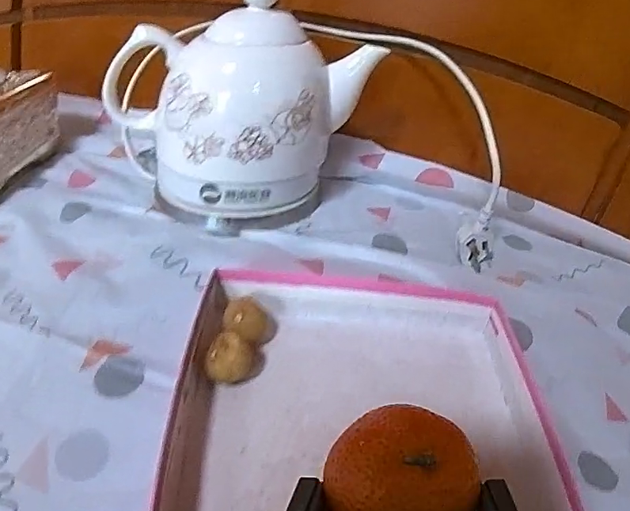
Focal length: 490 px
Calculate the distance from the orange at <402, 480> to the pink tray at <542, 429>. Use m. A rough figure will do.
0.17
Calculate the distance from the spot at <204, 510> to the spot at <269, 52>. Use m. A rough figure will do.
0.31
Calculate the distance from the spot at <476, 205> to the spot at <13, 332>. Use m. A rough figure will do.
0.42
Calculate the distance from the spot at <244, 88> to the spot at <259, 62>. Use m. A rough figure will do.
0.02
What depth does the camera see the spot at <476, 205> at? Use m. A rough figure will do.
0.48
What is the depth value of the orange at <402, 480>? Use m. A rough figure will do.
0.09
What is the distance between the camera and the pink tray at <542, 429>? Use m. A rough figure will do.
0.22
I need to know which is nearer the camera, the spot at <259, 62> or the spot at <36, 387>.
spot at <36, 387>
